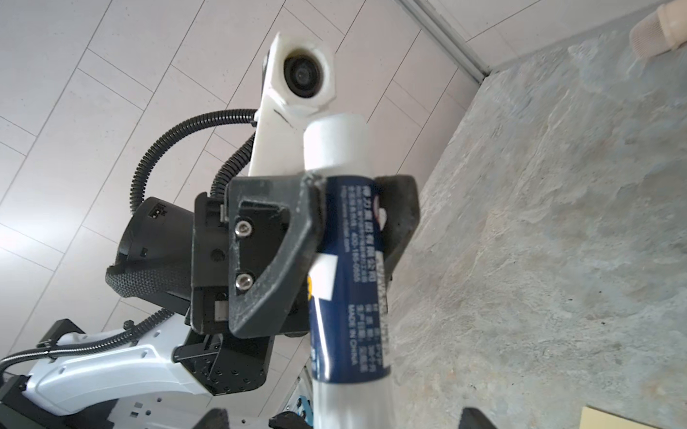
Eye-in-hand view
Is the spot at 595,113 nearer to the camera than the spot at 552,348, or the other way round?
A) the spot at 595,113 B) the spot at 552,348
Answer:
B
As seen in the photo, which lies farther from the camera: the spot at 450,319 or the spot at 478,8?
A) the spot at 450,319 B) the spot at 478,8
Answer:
B
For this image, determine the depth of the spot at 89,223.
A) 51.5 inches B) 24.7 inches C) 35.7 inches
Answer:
B
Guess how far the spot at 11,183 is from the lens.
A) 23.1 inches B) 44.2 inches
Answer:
A
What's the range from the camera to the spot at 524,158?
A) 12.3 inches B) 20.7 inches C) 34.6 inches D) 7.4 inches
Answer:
B
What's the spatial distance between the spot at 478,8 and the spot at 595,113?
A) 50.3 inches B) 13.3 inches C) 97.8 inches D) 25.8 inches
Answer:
B
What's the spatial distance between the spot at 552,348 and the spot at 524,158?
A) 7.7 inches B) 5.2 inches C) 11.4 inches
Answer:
C
